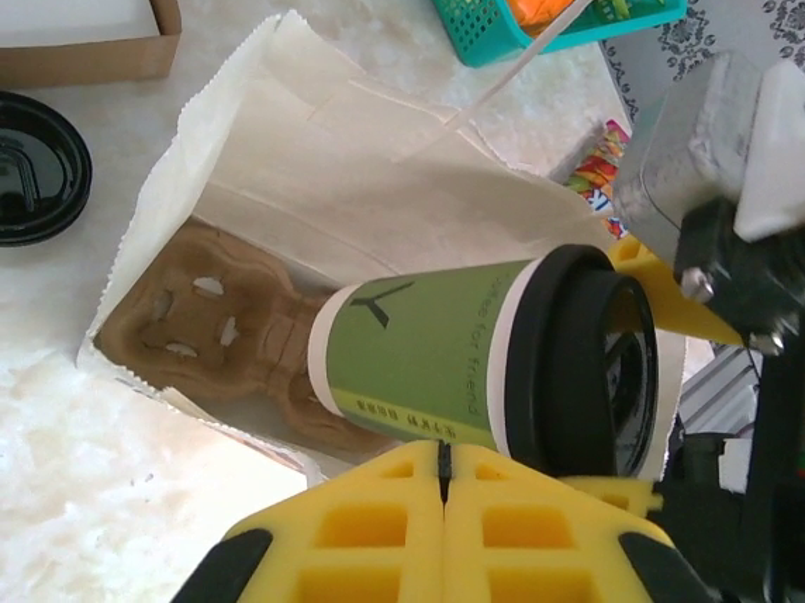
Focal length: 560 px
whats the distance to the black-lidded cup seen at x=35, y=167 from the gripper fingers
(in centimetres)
roughly 36.8 cm
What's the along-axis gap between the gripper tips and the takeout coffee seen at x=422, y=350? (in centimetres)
The takeout coffee seen at x=422, y=350 is 8.4 cm ahead.
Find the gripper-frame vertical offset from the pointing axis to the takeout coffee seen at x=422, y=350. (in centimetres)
Shift 3.3 cm down.
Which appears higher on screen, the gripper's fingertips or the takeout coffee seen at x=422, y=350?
The takeout coffee seen at x=422, y=350 is higher in the camera image.
